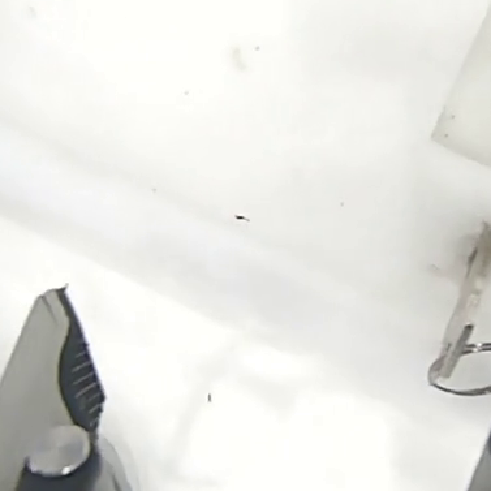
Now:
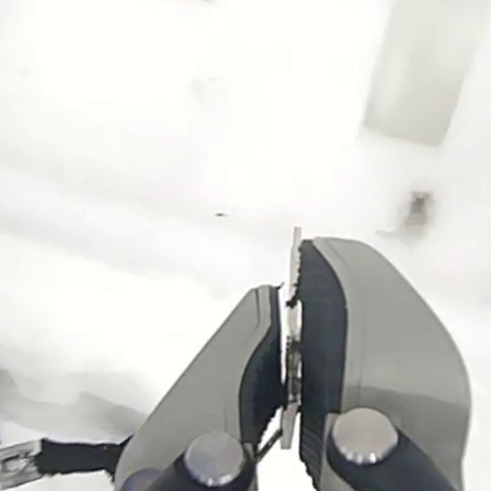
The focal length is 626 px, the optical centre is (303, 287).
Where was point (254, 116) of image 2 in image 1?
[297, 105]
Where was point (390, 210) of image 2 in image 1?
[449, 241]
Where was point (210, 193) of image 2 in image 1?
[227, 190]
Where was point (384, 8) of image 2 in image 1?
out of view
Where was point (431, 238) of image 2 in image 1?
out of view
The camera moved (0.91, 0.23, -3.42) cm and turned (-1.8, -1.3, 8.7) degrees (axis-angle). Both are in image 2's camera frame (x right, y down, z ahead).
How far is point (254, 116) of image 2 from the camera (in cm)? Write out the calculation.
In image 1: (297, 105)
Lens distortion: small
Corrected for the turn = (297, 105) rotated by (1.8, 1.3, -8.7) degrees = (282, 86)
Parallax in y = 86 − 116 = -30 px
Pixels from centre = 86 − 287 = -201 px
Depth = (focal length × move down − pixels from centre × move ahead) ÷ parallax = (626 × 0.23 − (-201) × (-3.42)) ÷ (-30) = (143.98 − 687.42) ÷ (-30) = -543.44 ÷ (-30) = 18.1 cm
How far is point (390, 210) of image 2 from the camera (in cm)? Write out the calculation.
In image 1: (449, 241)
Lens distortion: small
Corrected for the turn = (449, 241) rotated by (1.8, 1.3, -8.7) degrees = (454, 198)
Parallax in x = 454 − 390 = 64 px
Pixels from centre = 454 − 303 = 151 px
Depth = (focal length × move right − pixels from centre × move ahead) ÷ parallax = (626 × 0.91 − 151 × (-3.42)) ÷ 64 = (569.66 − (-516.42)) ÷ 64 = 1086.08 ÷ 64 = 17.0 cm
